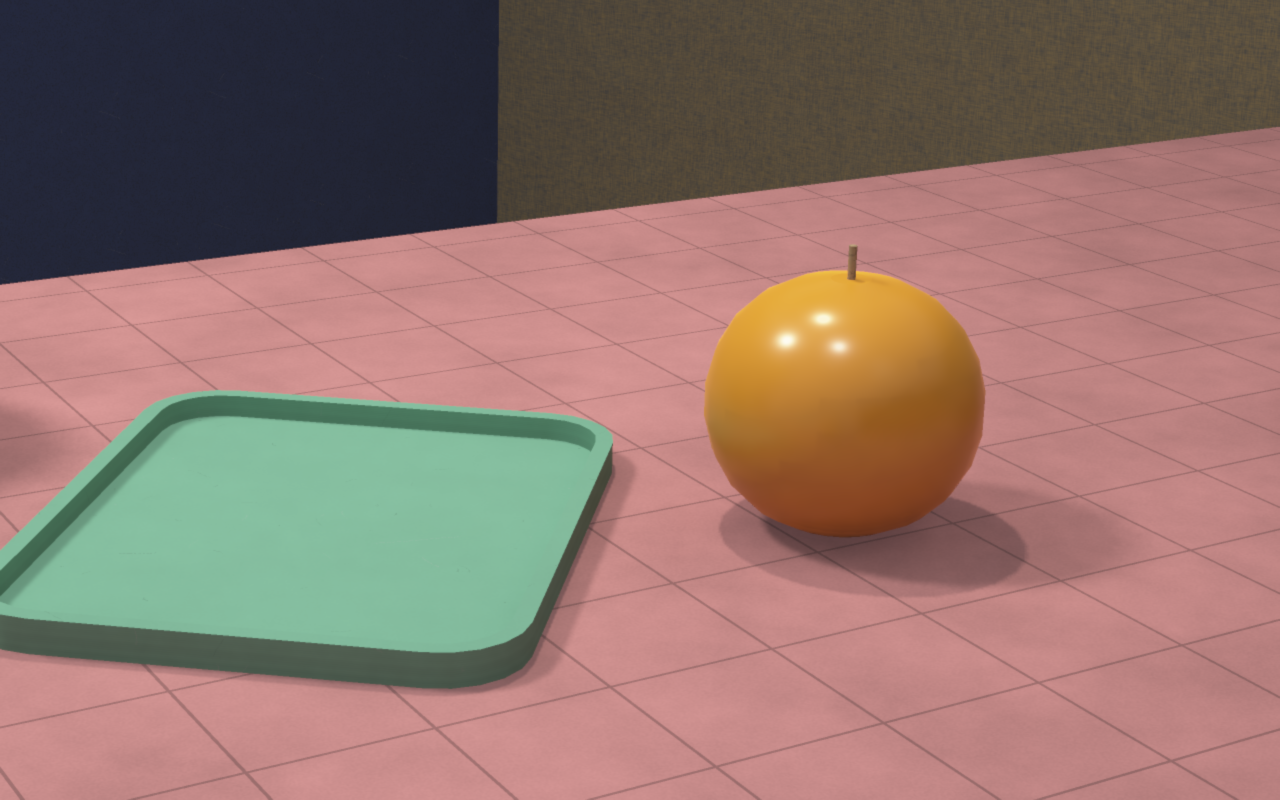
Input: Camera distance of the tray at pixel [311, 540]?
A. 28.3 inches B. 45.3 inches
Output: A. 28.3 inches
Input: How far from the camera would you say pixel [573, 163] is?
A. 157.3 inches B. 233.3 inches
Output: A. 157.3 inches
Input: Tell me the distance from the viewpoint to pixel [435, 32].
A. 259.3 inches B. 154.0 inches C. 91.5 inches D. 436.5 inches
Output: B. 154.0 inches
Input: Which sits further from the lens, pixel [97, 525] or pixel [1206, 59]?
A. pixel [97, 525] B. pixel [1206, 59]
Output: B. pixel [1206, 59]
